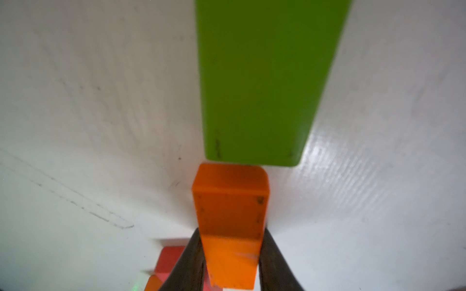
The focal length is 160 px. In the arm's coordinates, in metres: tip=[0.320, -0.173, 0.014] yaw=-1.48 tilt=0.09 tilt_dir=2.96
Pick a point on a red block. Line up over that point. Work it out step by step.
Red block: at (170, 254)
Going straight down, the gripper lands at: (232, 236)
Error right in the picture ≈ -0.041 m
Error up in the picture ≈ -0.021 m
Picture right, in the arm's axes = (cos(yaw), sin(yaw)) = (cos(-1.48), sin(-1.48)) = (0.091, -0.996)
Picture up, in the arm's axes = (-sin(yaw), cos(yaw)) = (0.996, 0.091)
Move = error right * picture right + error up * picture up = -0.041 * (0.091, -0.996) + (-0.021) * (0.996, 0.091) = (-0.025, 0.039) m
New position = tip + move = (0.320, -0.173) + (-0.025, 0.039) = (0.295, -0.134) m
Distance to move = sqrt((-0.025)^2 + 0.039^2) = 0.046 m
Lined up before the move (within 0.02 m)? 0.046 >= 0.02, so no
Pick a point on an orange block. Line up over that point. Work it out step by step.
Orange block: at (225, 221)
Going straight down, the gripper lands at: (232, 236)
Error right in the picture ≈ -0.002 m
Error up in the picture ≈ 0.029 m
Picture right, in the arm's axes = (cos(yaw), sin(yaw)) = (cos(-1.48), sin(-1.48)) = (0.091, -0.996)
Picture up, in the arm's axes = (-sin(yaw), cos(yaw)) = (0.996, 0.091)
Move = error right * picture right + error up * picture up = -0.002 * (0.091, -0.996) + 0.029 * (0.996, 0.091) = (0.029, 0.005) m
New position = tip + move = (0.320, -0.173) + (0.029, 0.005) = (0.349, -0.168) m
Distance to move = sqrt(0.029^2 + 0.005^2) = 0.029 m
Lined up before the move (within 0.02 m)? 0.029 >= 0.02, so no
